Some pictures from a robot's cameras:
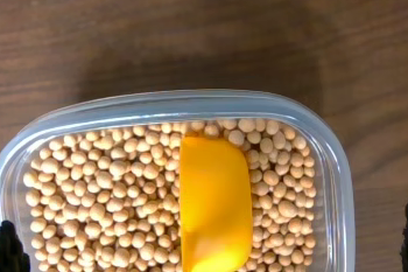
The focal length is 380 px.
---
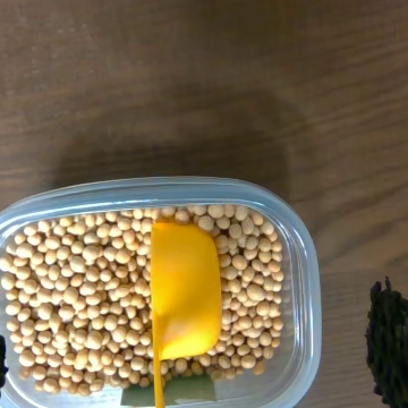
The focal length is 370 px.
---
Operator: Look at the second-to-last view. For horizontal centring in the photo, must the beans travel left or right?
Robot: right
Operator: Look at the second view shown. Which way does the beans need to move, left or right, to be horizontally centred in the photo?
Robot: right
